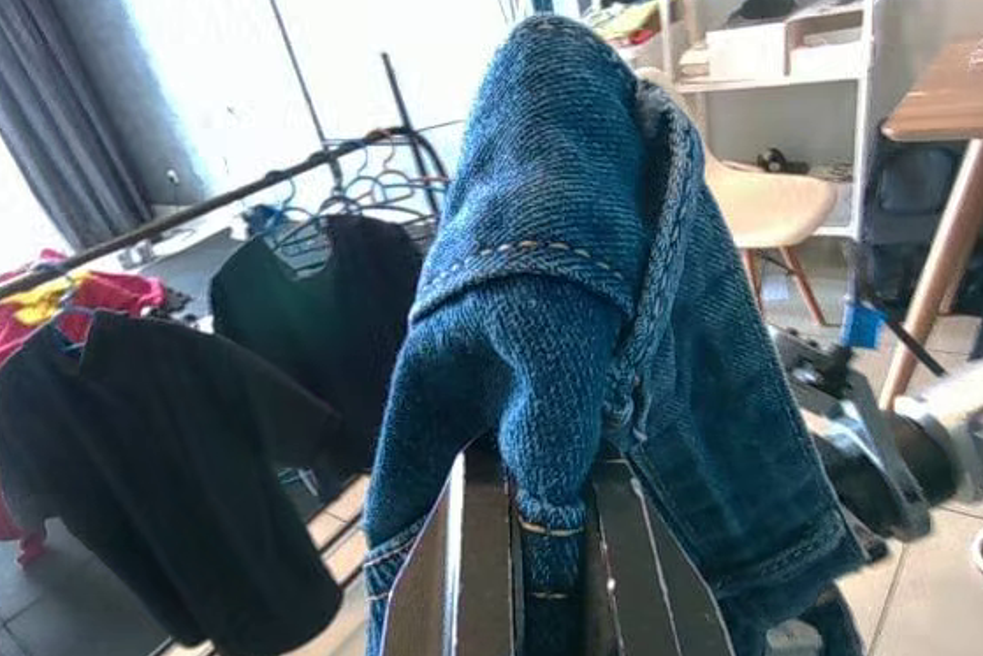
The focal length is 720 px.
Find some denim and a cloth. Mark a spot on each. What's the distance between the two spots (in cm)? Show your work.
Denim: pixel (582, 317), depth ≈ 8.6 cm
Cloth: pixel (146, 437), depth ≈ 86.8 cm
Offset across the image ≈ 43.6 cm
Depth offset = 86.8 − 8.6 = 78.2 cm
Distance = √(offset across the image² + depth offset²) = √(43.6² + 78.2²) = 89.5 cm
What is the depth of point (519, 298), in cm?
8.7
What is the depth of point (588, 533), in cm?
8.0
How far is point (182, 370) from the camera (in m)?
0.866
